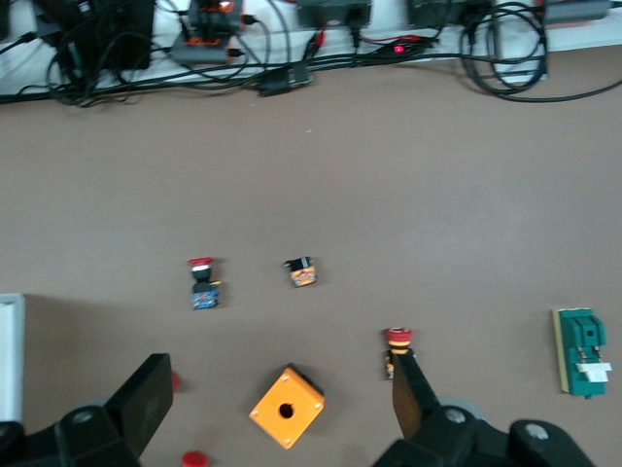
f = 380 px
The cube @ (287, 409) appears at a camera distance of 53 cm.
The spot at pixel (357, 59) appears at a camera distance of 61 cm.
The spot at pixel (20, 125) appears at a camera distance of 66 cm.
The spot at pixel (202, 368) appears at a camera distance of 60 cm.
The spot at pixel (213, 75) appears at a camera distance of 63 cm.
The spot at pixel (22, 270) appears at a camera distance of 63 cm.
From the viewpoint of this photo, the spot at pixel (26, 125) is 65 cm away.
Relative to the camera, the spot at pixel (247, 148) sits at a depth of 62 cm.
